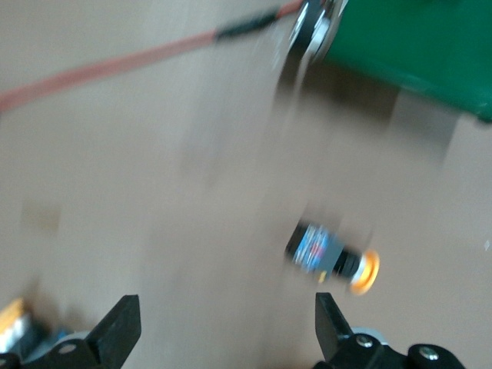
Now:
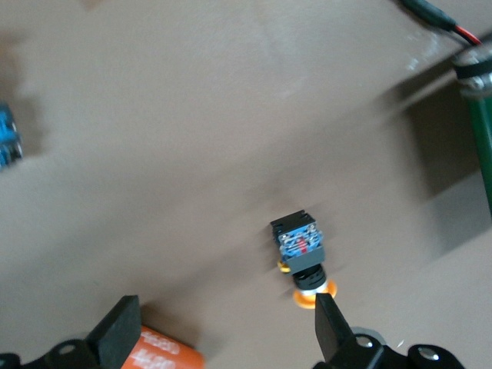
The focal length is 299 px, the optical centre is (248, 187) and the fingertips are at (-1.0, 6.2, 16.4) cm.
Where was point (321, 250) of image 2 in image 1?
[334, 239]
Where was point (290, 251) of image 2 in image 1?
[311, 261]
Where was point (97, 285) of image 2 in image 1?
out of view
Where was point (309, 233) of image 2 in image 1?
[313, 235]
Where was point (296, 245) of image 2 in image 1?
[311, 253]
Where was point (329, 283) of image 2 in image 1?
[368, 254]
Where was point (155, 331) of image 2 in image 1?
out of view
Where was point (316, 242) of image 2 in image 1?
[324, 237]
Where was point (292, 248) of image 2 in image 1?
[311, 257]
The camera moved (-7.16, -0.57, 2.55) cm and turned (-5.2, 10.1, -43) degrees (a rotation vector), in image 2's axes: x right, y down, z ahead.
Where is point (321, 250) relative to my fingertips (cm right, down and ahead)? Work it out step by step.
Match in image 1: (334, 239)
Lens distortion: small
Without the rotation = (334, 239) rotated by (5.2, -10.1, 43) degrees = (237, 237)
Parallax in x = 237 − 321 = -84 px
Pixels from centre = 237 − 248 = -11 px
Depth = (focal length × move right − pixels from centre × move ahead) / parallax = (299 × (-7.16) − (-11) × 2.55) / (-84) = (-2140.84 − (-28.05)) / (-84) = -2112.79 / (-84) = 25.2 cm
Right of the camera = (x − centre x) × depth / focal length = (321 − 248) × 25.2 / 299 = 6.2 cm
Down from the camera = (y − centre y) × depth / focal length = (250 − 187) × 25.2 / 299 = 5.3 cm
Offset = (right, down, depth) − fingertips = (6.2, 5.3, 25.2) − (-1.0, 6.2, 16.4) = (7.2, -0.9, 8.8) cm
Between the fingers? no
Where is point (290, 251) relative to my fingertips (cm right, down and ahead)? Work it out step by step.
Match in image 1: (311, 261)
Lens distortion: small
Without the rotation = (311, 261) rotated by (5.2, -10.1, 43) degrees = (206, 238)
Parallax in x = 206 − 290 = -84 px
Pixels from centre = 206 − 248 = -42 px
Depth = (focal length × move right − pixels from centre × move ahead) / parallax = (299 × (-7.16) − (-42) × 2.55) / (-84) = (-2140.84 − (-107.1)) / (-84) = -2033.74 / (-84) = 24.2 cm
Right of the camera = (x − centre x) × depth / focal length = (290 − 248) × 24.2 / 299 = 3.4 cm
Down from the camera = (y − centre y) × depth / focal length = (251 − 187) × 24.2 / 299 = 5.2 cm
Offset = (right, down, depth) − fingertips = (3.4, 5.2, 24.2) − (-1.0, 6.2, 16.4) = (4.4, -1.0, 7.8) cm
Between the fingers? no
